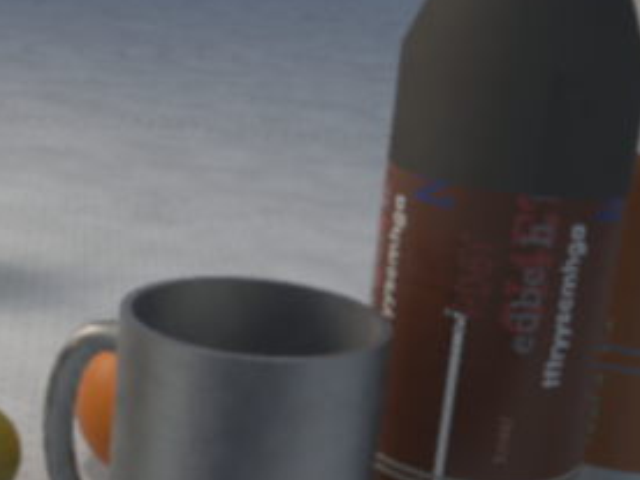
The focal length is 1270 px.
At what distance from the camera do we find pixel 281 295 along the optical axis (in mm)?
387

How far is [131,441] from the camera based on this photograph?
0.337 m

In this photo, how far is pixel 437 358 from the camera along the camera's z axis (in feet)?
1.246

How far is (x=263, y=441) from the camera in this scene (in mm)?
322
